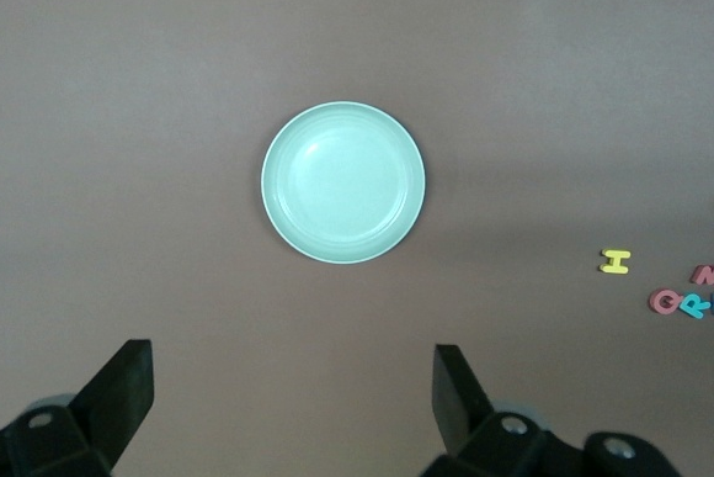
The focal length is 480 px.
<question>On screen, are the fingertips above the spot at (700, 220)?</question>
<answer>No.</answer>
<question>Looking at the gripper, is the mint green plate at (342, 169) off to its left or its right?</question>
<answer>Right.</answer>
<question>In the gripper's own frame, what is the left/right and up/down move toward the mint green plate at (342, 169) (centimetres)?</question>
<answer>3.3 cm to the right, 4.6 cm up.</answer>
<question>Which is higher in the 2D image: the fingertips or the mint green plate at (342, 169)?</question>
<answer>The mint green plate at (342, 169).</answer>
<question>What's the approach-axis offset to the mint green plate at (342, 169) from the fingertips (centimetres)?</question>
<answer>44.4 cm.</answer>
